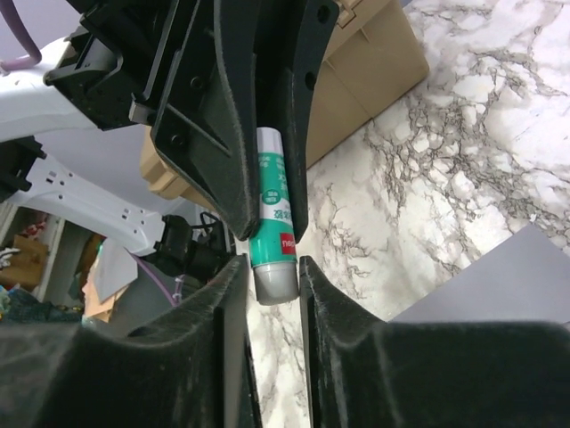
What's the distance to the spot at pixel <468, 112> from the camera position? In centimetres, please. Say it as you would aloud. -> forty-five centimetres
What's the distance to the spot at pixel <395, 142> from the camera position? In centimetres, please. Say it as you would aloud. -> fifty-one centimetres
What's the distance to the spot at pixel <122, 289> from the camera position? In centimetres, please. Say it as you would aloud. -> eighty-six centimetres
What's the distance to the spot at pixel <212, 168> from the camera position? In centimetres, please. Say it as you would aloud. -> sixteen centimetres
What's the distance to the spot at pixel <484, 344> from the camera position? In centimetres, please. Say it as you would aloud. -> three centimetres
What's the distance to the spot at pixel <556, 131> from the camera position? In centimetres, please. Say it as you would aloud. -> thirty-seven centimetres
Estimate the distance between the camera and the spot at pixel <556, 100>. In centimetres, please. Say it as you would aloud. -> thirty-eight centimetres
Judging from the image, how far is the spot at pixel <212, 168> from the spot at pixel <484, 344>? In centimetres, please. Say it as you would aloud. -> fourteen centimetres
